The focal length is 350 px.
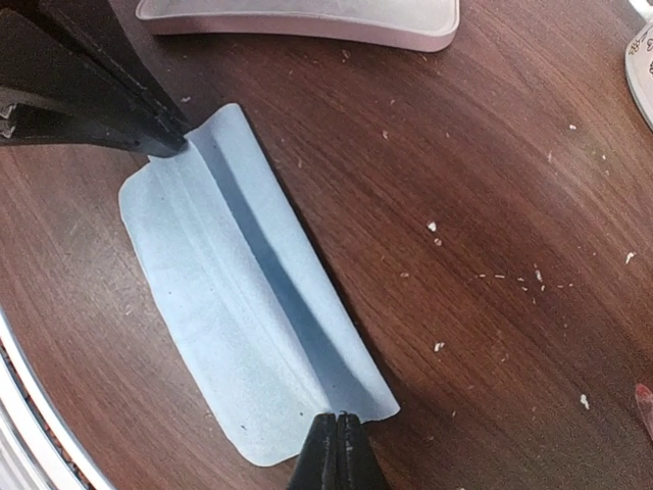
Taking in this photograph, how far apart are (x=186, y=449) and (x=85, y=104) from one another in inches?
5.09

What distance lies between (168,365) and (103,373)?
36 mm

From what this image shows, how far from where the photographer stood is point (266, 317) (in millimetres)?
121

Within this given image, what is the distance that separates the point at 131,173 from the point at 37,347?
0.103 metres

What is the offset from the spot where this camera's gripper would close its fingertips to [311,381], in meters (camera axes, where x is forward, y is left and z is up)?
(0.025, 0.009, 0.005)

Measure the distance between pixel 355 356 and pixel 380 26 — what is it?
133 millimetres

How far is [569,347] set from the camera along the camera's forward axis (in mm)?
115

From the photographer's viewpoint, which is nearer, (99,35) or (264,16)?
(99,35)

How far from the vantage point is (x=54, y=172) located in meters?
0.139

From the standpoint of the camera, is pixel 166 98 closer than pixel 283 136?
Yes

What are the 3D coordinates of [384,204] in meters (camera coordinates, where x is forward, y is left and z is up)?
(0.128, -0.020, 0.014)

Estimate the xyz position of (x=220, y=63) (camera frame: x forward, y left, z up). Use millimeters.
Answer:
(143, 52, 84)

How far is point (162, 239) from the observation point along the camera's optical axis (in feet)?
0.425

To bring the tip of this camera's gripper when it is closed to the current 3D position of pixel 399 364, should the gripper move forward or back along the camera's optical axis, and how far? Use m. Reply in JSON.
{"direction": "forward", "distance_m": 0.026}

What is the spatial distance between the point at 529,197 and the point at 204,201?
13.1cm

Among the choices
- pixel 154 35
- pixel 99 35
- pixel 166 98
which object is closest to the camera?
pixel 99 35

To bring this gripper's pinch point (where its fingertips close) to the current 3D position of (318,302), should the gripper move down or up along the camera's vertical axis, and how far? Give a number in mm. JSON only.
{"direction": "up", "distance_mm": 33}

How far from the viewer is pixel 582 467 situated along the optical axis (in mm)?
105

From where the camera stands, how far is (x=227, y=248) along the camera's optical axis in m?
0.126

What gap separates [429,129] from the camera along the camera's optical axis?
13.3cm

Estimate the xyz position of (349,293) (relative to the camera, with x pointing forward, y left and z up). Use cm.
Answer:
(12.4, -0.6, -1.8)

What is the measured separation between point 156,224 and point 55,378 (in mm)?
96

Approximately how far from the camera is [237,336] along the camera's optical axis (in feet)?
0.401

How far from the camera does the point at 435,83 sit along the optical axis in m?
0.136

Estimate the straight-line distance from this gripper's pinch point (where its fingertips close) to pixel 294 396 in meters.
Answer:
0.030

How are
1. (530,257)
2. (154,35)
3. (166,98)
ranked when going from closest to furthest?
(166,98) → (530,257) → (154,35)

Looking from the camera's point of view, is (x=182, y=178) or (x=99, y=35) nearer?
(x=99, y=35)
